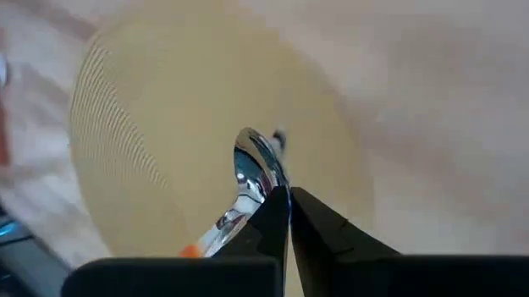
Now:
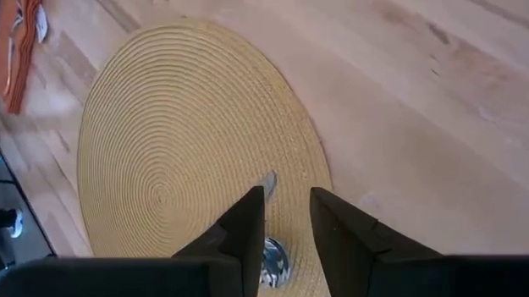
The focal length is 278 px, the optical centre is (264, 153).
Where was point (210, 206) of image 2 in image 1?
[230, 184]
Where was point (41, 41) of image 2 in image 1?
[3, 84]
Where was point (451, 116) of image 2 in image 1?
out of view
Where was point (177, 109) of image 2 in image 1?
[164, 98]
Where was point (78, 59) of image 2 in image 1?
[49, 88]
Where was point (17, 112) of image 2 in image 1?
[10, 166]
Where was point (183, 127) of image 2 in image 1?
[176, 114]
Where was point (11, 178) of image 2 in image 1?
[28, 233]
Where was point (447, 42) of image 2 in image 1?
out of view
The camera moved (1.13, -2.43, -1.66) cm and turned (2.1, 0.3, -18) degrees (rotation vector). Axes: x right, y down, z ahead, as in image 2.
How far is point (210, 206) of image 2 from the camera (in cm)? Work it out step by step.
In image 1: (230, 184)
Lens distortion: small
Without the rotation = (230, 184) rotated by (-2.1, -0.3, 18) degrees = (219, 182)
Parallax in y = 182 − 206 = -24 px
Pixels from centre = 182 − 153 = 29 px
Depth = (focal length × move down − pixels from centre × move ahead) ÷ parallax = (278 × (-2.43) − 29 × (-1.66)) ÷ (-24) = (-675.54 − (-48.14)) ÷ (-24) = -627.4 ÷ (-24) = 26.1 cm
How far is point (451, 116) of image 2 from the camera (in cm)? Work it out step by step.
In image 1: out of view, so can't triangulate
Estimated depth ≈ 16.1 cm
